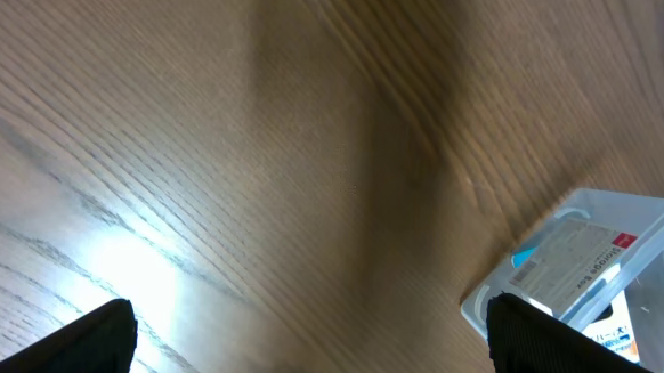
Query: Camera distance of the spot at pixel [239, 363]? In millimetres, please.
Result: 287 mm
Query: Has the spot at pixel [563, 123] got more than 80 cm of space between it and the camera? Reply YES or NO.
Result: NO
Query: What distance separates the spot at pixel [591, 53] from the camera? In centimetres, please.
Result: 32.4 cm
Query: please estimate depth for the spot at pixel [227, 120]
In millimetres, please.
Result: 252 mm
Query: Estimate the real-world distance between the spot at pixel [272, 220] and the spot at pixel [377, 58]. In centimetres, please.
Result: 14.2 cm
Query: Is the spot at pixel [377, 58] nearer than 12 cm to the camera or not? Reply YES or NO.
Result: NO
